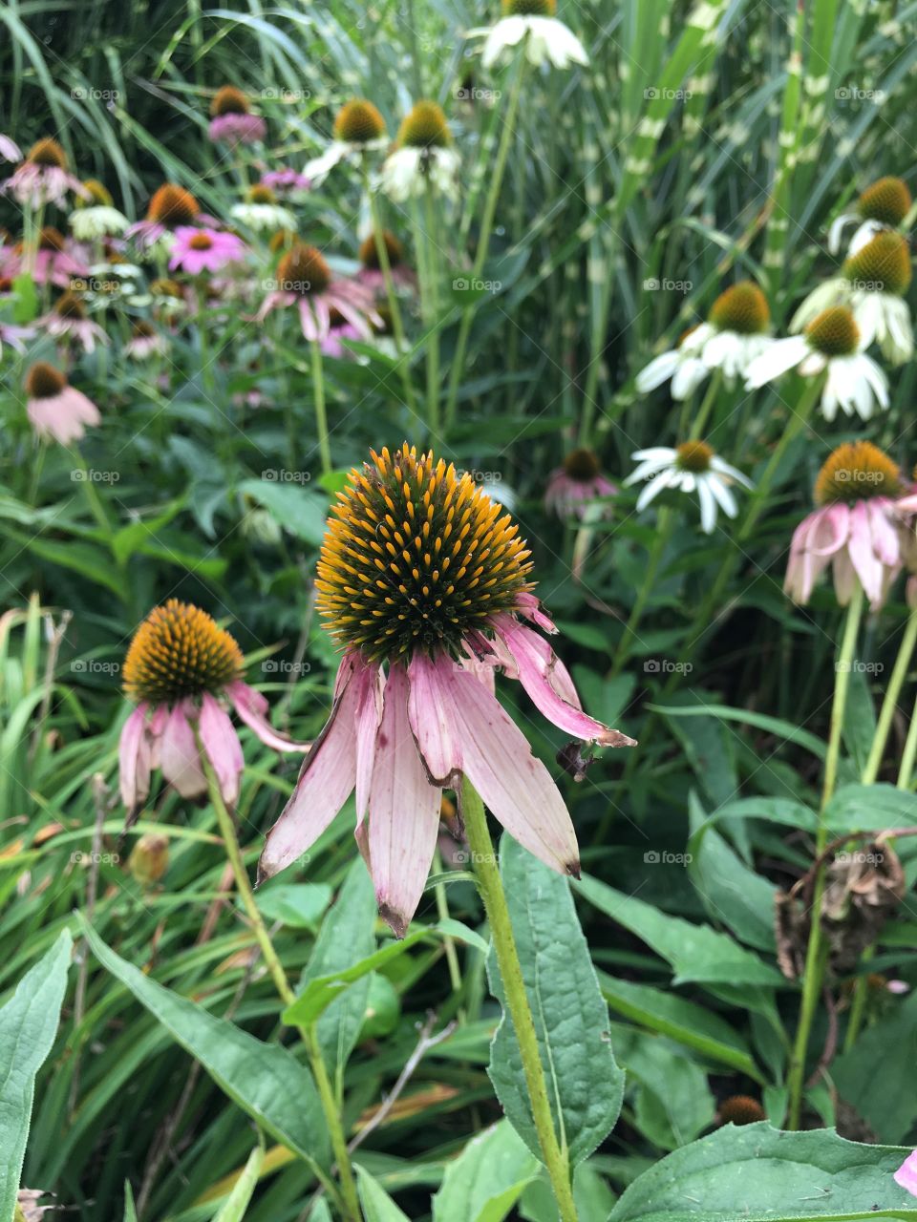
[INFO] more remote of the flower stem at column 816, row 908 and the drooping pink petal at column 400, row 811: the flower stem
[INFO] farthest of the spot at pixel column 394, row 681 and the spot at pixel column 739, row 317: the spot at pixel column 739, row 317
[INFO] Distance (the drooping pink petal at column 400, row 811, the flower stem at column 816, row 908): 0.217m
[INFO] the spot at pixel column 356, row 643 distance from lens: 0.295m
